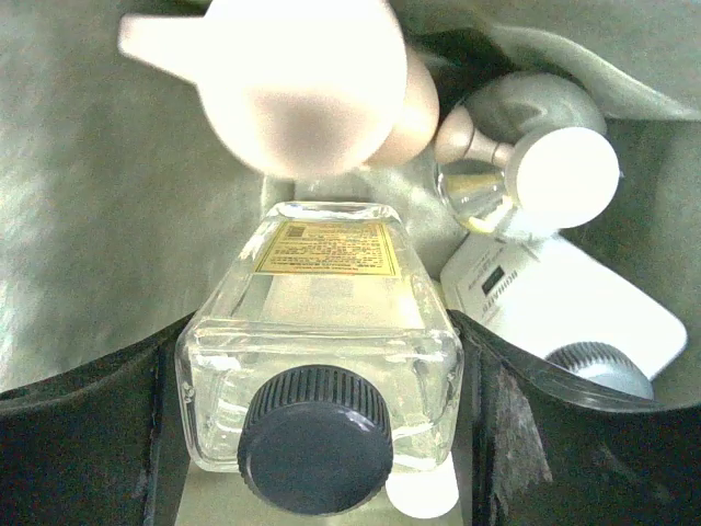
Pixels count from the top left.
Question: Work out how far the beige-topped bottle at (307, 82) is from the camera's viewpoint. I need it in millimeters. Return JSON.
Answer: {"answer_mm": 94}

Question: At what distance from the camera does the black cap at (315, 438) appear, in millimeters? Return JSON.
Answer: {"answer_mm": 86}

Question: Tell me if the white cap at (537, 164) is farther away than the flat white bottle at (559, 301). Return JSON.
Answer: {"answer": false}

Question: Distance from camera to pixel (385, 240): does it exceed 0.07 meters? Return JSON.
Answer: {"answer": true}

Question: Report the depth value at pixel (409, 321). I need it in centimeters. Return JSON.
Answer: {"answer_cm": 11.5}

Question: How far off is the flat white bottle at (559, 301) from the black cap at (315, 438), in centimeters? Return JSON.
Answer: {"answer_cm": 11.3}

